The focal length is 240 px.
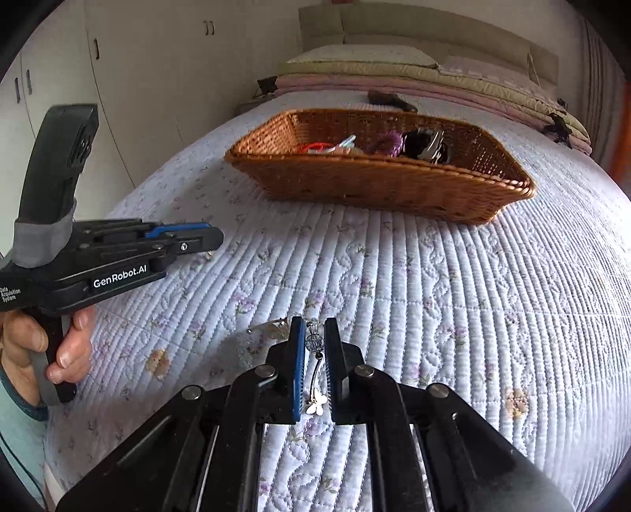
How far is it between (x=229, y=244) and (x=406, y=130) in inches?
10.40

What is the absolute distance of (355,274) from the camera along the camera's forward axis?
17.0 centimetres

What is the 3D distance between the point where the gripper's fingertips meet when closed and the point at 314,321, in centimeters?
2.0

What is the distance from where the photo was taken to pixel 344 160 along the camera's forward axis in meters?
0.164

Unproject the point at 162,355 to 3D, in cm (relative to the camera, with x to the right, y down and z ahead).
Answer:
(-10.6, 6.6, 13.7)

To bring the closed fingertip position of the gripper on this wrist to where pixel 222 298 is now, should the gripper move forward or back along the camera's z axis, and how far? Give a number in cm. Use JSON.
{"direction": "forward", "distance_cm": 3.8}

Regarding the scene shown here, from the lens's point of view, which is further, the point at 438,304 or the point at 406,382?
the point at 438,304

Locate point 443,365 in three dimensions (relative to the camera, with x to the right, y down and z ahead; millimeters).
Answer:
(76, 61, 118)

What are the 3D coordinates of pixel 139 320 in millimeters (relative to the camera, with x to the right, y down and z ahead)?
(-144, 48, 158)

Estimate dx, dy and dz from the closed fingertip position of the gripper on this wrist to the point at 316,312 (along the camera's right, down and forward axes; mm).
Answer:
(0, -4, 24)

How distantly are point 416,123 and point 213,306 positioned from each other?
31.9 cm

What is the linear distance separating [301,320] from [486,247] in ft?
0.573

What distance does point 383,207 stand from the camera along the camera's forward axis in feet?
0.705

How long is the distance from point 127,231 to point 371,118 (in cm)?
31.1

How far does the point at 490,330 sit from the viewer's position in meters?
0.126

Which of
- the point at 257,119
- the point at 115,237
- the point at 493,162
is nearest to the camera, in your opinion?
the point at 115,237

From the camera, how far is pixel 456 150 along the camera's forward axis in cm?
26.3

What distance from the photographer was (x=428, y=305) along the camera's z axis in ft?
0.482

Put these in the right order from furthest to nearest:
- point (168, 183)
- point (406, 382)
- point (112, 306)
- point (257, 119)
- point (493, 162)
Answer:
point (257, 119), point (168, 183), point (493, 162), point (112, 306), point (406, 382)

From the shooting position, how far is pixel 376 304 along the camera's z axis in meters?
0.153

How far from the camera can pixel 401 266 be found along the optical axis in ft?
0.560

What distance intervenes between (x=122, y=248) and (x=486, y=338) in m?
0.226

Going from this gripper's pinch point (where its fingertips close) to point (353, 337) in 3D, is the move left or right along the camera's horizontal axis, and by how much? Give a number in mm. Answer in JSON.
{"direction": "right", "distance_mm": 22}

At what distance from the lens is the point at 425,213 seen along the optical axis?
205 mm

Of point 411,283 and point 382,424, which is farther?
point 411,283

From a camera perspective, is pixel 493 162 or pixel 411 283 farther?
pixel 493 162

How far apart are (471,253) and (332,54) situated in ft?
3.919
